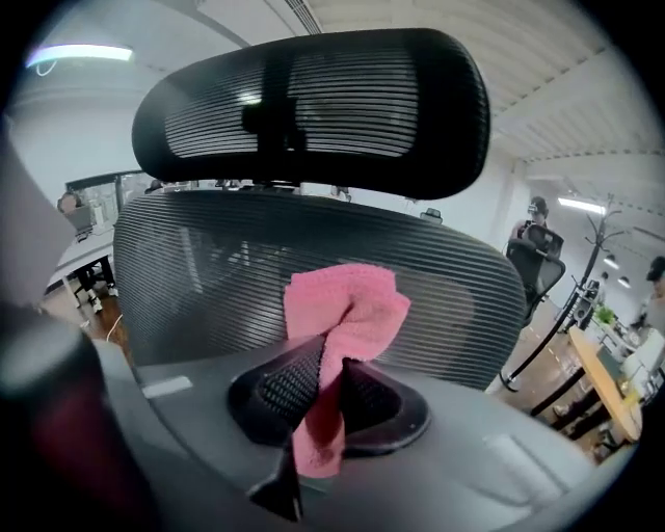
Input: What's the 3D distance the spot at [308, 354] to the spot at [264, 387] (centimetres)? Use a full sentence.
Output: Taking depth into account, the spot at [308, 354] and the spot at [264, 387] are 3.6 centimetres apart.
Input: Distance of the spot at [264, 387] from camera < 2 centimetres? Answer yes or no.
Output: no
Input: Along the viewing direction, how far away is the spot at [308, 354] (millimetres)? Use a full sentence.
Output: In this image, the depth of the spot at [308, 354] is roughly 83 millimetres.
